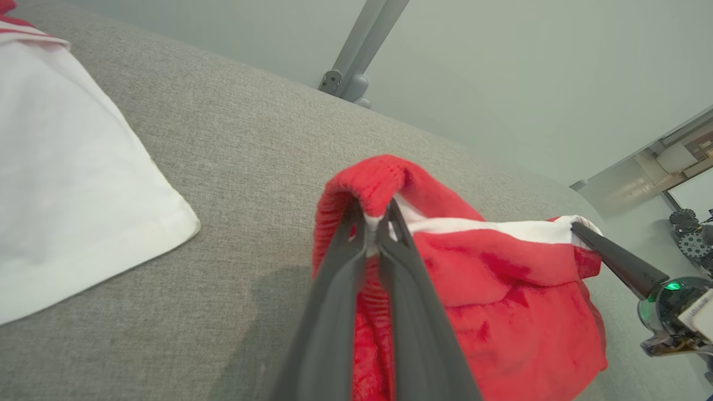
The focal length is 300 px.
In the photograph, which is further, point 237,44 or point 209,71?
point 237,44

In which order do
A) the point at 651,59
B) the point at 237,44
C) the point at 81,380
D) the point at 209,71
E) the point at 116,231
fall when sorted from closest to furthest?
the point at 81,380 → the point at 116,231 → the point at 209,71 → the point at 237,44 → the point at 651,59

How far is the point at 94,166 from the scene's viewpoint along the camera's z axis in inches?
4.80

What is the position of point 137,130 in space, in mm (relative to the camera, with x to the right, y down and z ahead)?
(-119, -38, 157)

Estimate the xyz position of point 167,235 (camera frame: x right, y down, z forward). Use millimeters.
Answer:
(-87, 16, 135)

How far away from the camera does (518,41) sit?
553mm

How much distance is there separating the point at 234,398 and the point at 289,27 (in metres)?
0.490

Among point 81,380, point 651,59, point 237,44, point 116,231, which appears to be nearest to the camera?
point 81,380

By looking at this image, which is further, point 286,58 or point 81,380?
point 286,58

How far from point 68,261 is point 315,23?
0.462m

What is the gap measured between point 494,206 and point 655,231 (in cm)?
271.9

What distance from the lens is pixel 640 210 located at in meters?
2.165

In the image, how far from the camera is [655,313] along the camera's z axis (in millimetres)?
230

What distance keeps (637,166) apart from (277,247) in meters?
4.150

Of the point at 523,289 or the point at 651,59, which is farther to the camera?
the point at 651,59

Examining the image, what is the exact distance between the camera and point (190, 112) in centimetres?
18.1

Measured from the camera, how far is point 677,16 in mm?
532

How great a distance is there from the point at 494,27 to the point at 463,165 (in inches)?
14.58

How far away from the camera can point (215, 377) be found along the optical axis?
123mm

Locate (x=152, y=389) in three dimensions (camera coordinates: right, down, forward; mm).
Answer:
(-78, 72, 112)

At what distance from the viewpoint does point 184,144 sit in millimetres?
167

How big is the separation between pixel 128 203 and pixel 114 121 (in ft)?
0.140

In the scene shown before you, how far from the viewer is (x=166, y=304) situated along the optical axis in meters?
0.127
